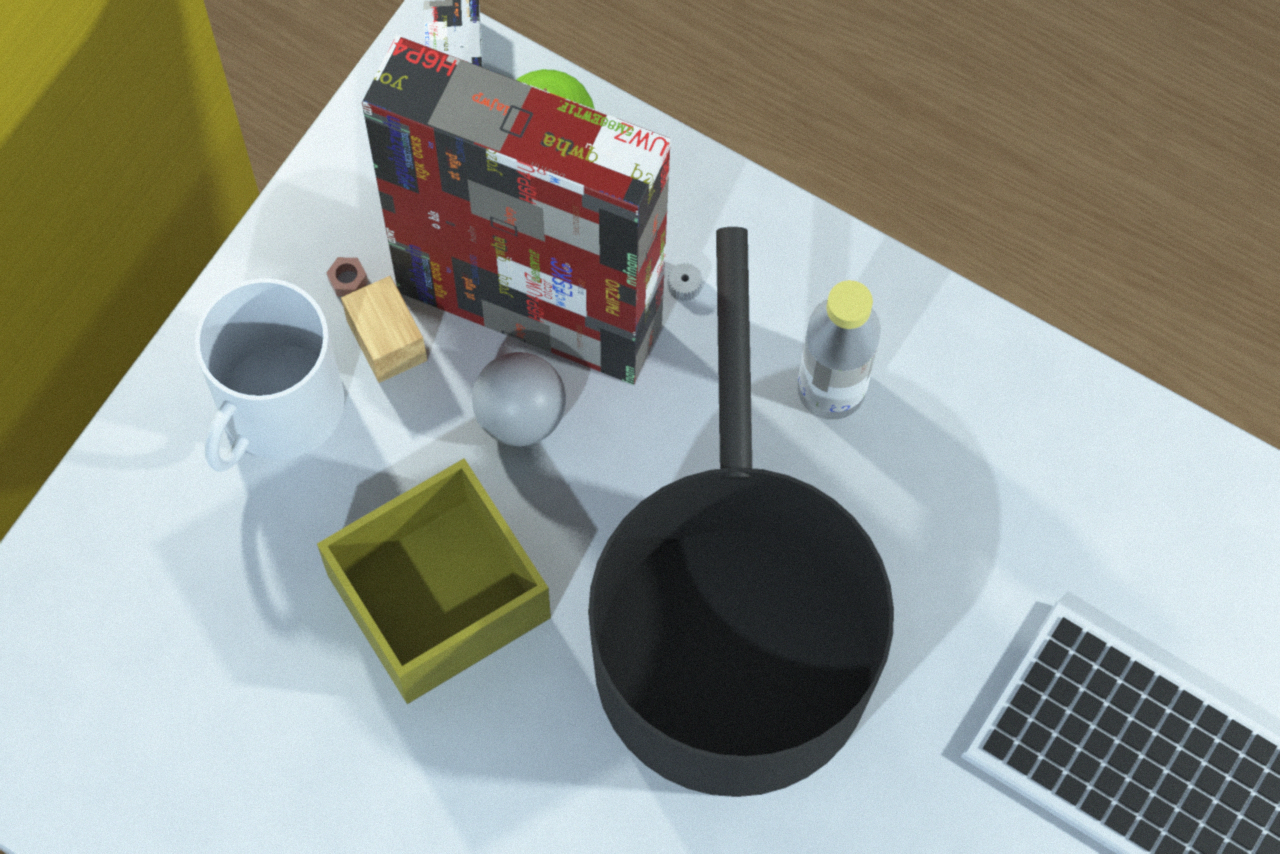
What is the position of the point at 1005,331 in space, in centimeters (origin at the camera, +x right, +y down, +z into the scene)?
(26.7, -7.0, 185.0)

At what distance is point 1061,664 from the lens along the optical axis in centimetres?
174.4

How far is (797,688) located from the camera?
1746mm

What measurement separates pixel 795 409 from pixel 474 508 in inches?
9.59

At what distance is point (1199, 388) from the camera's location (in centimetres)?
272.0

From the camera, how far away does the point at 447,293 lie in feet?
5.961

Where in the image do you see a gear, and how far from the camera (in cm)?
(684, 281), 186.1 cm

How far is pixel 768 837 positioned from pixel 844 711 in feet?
0.335

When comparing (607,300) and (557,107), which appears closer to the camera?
(557,107)

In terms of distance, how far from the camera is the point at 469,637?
1694 mm

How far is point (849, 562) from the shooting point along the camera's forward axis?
1730 millimetres

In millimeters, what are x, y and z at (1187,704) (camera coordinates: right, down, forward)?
(375, 190, 1732)

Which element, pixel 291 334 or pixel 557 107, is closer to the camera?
pixel 557 107

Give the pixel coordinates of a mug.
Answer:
(268,359)

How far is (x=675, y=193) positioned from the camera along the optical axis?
1.888 meters

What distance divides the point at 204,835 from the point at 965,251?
4.380 feet

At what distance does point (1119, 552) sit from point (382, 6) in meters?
1.383

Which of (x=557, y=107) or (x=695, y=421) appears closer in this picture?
(x=557, y=107)

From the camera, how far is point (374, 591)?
5.806 ft
